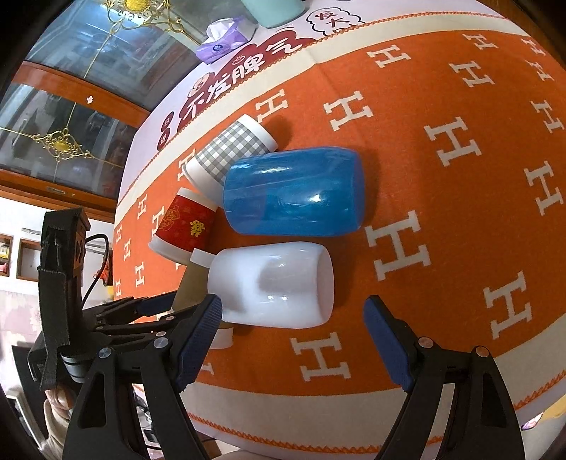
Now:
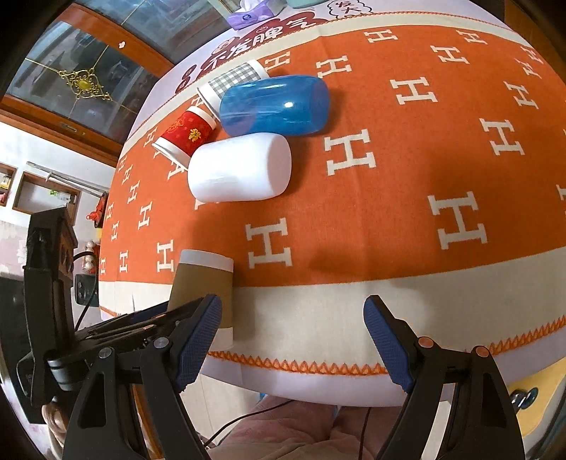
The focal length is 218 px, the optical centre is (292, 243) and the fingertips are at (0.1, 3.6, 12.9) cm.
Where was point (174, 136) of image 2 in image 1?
[172, 235]
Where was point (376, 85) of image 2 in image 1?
[410, 138]
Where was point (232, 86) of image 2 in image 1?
[231, 163]
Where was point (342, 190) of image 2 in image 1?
[397, 299]
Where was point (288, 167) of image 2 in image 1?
[331, 280]
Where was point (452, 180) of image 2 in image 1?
[505, 263]
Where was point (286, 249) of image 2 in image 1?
[342, 363]
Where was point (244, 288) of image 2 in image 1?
[300, 396]
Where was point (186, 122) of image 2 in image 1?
[182, 214]
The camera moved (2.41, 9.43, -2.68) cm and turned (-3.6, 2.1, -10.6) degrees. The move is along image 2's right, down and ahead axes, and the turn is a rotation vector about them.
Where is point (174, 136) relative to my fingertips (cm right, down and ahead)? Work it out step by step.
Match in image 1: (172, 235)
Lens distortion: too large to triangulate
Depth by eye ~ 22.9 cm
Right of the camera ~ -15.5 cm
Down from the camera ~ -14.1 cm
From the fingertips = (right, down, depth) - fingertips = (-15.5, -14.1, 22.9) - (0.1, 3.6, 12.9) = (-15.6, -17.7, 10.0) cm
Between the fingers? no
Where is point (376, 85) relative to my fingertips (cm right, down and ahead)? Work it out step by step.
Match in image 1: (410, 138)
Lens distortion: too large to triangulate
Depth by eye ~ 18.6 cm
Right of the camera ~ 9.5 cm
Down from the camera ~ -18.0 cm
From the fingertips = (right, down, depth) - fingertips = (9.5, -18.0, 18.6) - (0.1, 3.6, 12.9) = (9.4, -21.6, 5.7) cm
Between the fingers? no
